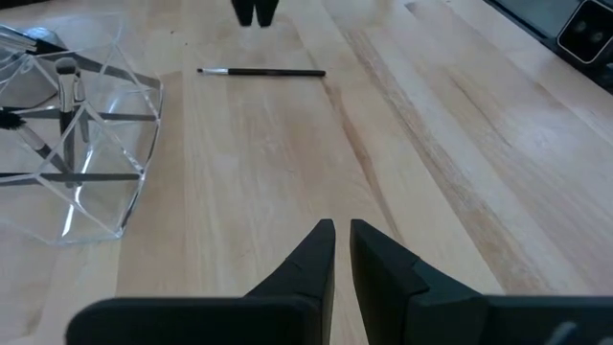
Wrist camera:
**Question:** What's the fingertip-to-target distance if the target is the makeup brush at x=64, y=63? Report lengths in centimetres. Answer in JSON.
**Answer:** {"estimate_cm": 15.9}

